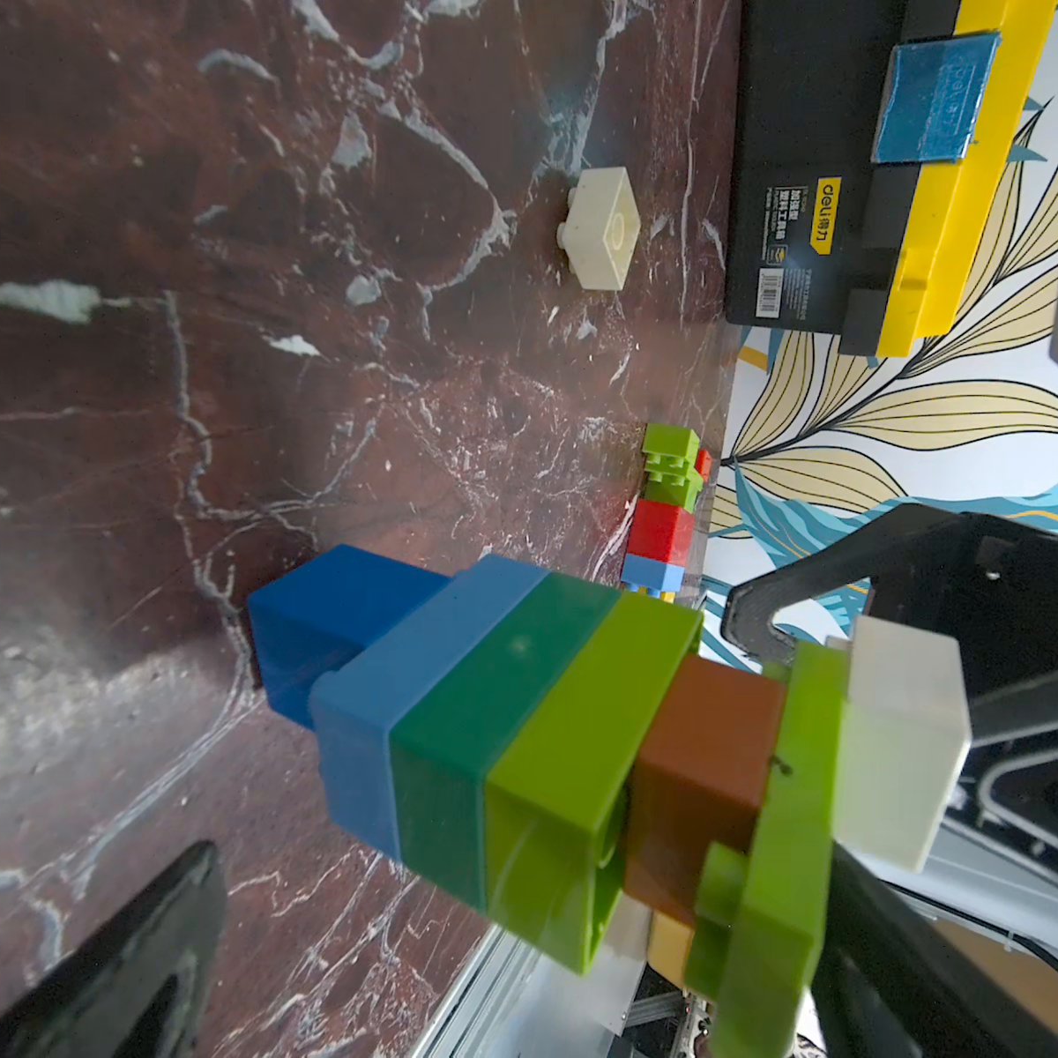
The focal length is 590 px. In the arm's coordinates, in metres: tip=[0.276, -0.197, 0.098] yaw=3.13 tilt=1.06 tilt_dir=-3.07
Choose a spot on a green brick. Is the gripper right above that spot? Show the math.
Green brick: pixel (452, 736)
Going straight down, the gripper lands at: (508, 862)
Gap right in the image ≈ 0.005 m, after correcting for the viewing angle (in raw pixels, the point is left of the landing spot)
Gap up in the image ≈ 0.014 m
Image right, in the arm's axes = (cos(yaw), sin(yaw)) = (cos(3.13), sin(3.13)) = (-1.000, 0.012)
Image up, in the arm's axes = (-sin(yaw), cos(yaw)) = (-0.012, -1.000)
Move = gap right × image right + gap up × image up = 0.005 × (-1.000, 0.012) + 0.014 × (-0.012, -1.000) = (-0.005, -0.014) m
Target = tip + move = (0.276, -0.197) + (-0.005, -0.014) = (0.271, -0.211) m
Length of the move = √((-0.005)² + (-0.014)²) = 0.015 m
Lined up (within 0.02 m)? 0.015 < 0.02, so yes
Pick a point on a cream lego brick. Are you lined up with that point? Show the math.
Cream lego brick: pixel (599, 233)
Going straight down, the gripper lands at: (508, 862)
Gap right in the image ≈ 0.188 m
Gap up in the image ≈ 0.092 m
Image right, in the arm's axes = (cos(yaw), sin(yaw)) = (cos(3.13), sin(3.13)) = (-1.000, 0.012)
Image up, in the arm's axes = (-sin(yaw), cos(yaw)) = (-0.012, -1.000)
Move = gap right × image right + gap up × image up = 0.188 × (-1.000, 0.012) + 0.092 × (-0.012, -1.000) = (-0.189, -0.090) m
Target = tip + move = (0.276, -0.197) + (-0.189, -0.090) = (0.087, -0.287) m
Length of the move = √((-0.189)² + (-0.090)²) = 0.209 m
Lined up (within 0.02 m)? 0.209 ≥ 0.02, so no
